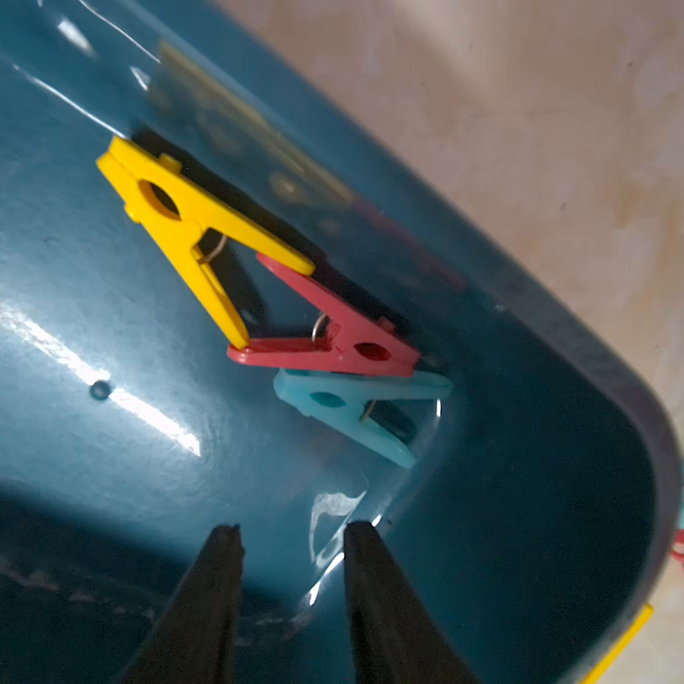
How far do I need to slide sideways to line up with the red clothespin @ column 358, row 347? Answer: Right by 2 centimetres.
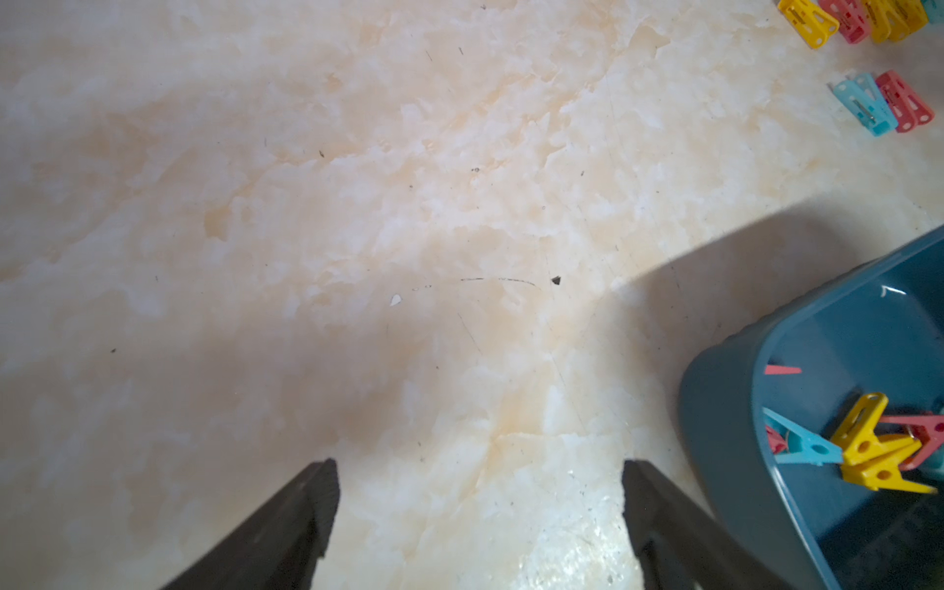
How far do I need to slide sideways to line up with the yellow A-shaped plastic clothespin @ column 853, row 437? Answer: Right by 23 centimetres.
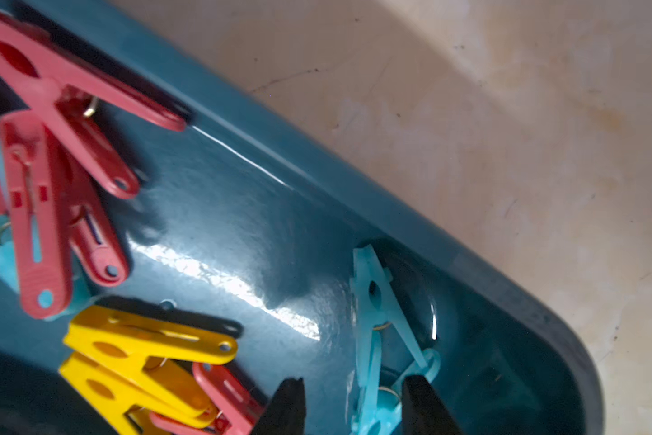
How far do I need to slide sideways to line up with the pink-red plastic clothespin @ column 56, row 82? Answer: Left by 8 centimetres.
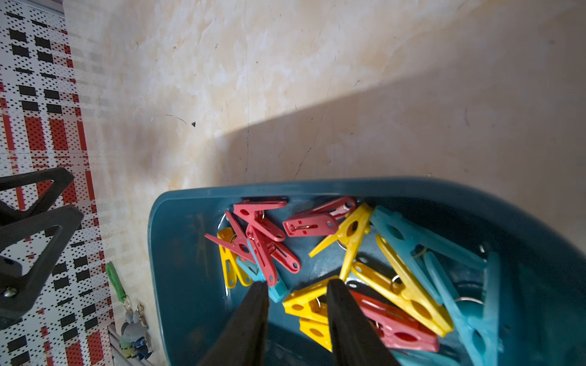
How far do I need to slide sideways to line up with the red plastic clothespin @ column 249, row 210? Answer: Left by 4 centimetres.
